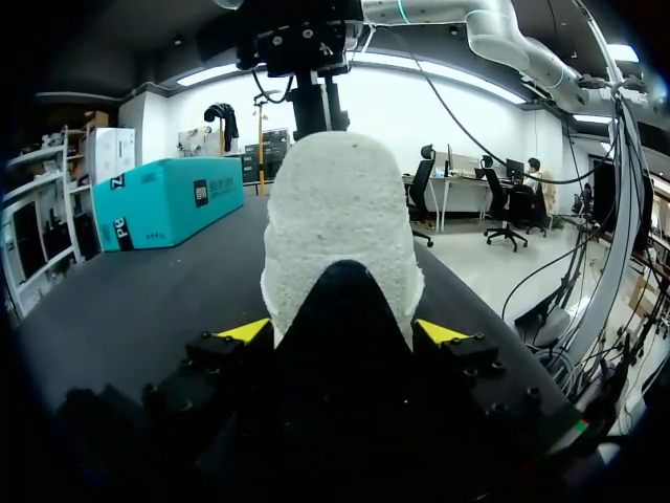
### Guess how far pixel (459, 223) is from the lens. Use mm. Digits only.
3167

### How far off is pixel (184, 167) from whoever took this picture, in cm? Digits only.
32.7

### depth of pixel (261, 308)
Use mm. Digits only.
170

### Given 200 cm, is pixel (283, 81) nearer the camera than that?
No

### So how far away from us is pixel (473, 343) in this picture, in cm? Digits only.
6.7

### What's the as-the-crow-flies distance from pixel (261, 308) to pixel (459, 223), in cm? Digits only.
361.0

